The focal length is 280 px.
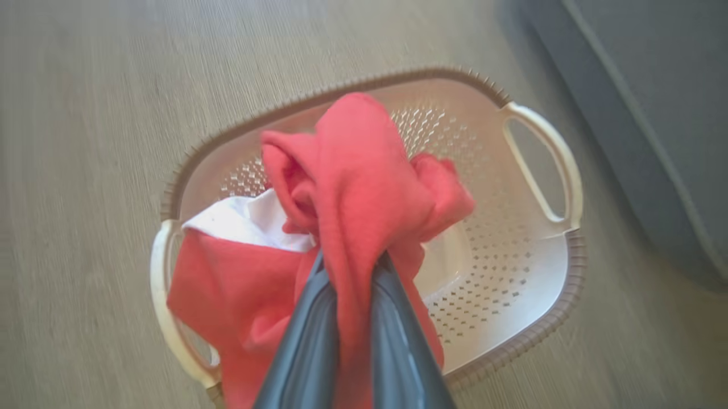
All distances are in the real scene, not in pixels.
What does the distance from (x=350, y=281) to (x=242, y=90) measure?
1.322 feet

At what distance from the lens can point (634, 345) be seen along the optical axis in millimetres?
344

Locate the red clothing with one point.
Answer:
(364, 170)

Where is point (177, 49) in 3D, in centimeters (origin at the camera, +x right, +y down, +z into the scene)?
(-27.4, -22.2, 40.7)

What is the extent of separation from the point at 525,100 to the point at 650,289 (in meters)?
0.321

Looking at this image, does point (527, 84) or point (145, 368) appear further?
point (527, 84)

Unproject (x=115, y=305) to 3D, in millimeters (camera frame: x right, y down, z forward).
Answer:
(-297, 132, 325)

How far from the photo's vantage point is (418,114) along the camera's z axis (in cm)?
27.9

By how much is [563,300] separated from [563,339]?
0.210 m

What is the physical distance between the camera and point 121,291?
1.078ft

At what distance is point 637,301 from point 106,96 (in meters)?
0.796

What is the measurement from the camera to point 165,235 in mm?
189

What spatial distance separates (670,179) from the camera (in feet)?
0.879

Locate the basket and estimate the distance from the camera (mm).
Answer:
(540, 317), 202 mm

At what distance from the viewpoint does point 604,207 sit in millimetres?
389

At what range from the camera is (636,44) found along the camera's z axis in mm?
260

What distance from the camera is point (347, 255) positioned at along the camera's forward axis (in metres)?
0.080

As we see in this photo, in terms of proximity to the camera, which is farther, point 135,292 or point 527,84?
point 527,84

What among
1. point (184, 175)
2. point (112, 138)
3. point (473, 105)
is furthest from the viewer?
point (112, 138)
